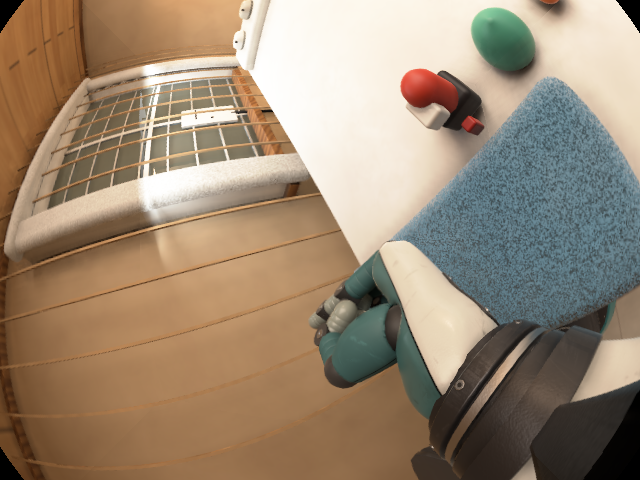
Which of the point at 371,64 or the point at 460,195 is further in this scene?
the point at 371,64

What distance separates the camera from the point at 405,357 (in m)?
0.072

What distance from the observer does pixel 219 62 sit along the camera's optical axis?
1351 millimetres

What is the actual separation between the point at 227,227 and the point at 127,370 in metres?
0.695

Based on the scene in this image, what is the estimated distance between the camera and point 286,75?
588 mm

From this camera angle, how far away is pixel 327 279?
3.048 feet

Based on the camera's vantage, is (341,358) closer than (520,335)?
No

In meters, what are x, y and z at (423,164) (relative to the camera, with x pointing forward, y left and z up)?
(0.311, -0.157, 0.114)

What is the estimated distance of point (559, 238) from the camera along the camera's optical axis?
5.00 inches

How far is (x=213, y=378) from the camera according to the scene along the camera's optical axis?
0.604m

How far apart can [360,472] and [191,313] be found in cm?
88.1

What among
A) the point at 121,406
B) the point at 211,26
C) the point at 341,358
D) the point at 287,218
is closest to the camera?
the point at 341,358

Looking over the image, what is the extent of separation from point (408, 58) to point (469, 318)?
37.7 cm

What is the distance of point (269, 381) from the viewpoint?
661 millimetres

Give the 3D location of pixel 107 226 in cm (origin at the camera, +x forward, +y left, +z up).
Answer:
(63.6, 84.6, 5.4)

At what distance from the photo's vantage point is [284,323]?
0.784 metres

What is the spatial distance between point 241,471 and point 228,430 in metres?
0.169

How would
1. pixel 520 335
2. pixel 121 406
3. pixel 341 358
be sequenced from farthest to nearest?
pixel 121 406 > pixel 341 358 > pixel 520 335

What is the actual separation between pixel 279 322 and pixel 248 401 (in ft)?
1.015

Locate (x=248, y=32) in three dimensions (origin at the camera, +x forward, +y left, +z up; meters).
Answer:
(0.662, 0.305, 0.886)

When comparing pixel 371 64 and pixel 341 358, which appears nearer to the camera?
pixel 341 358

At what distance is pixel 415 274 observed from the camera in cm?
9.8
